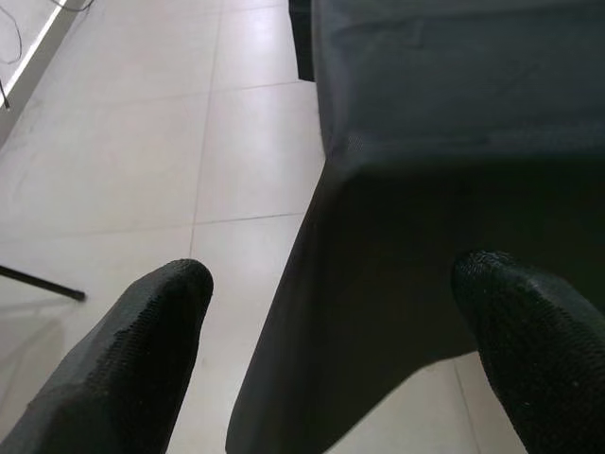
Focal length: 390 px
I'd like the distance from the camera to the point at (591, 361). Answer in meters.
Roughly 0.061 meters.
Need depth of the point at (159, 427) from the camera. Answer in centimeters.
The point at (159, 427) sits about 6.9 centimeters away.
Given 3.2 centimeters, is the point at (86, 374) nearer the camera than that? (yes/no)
no
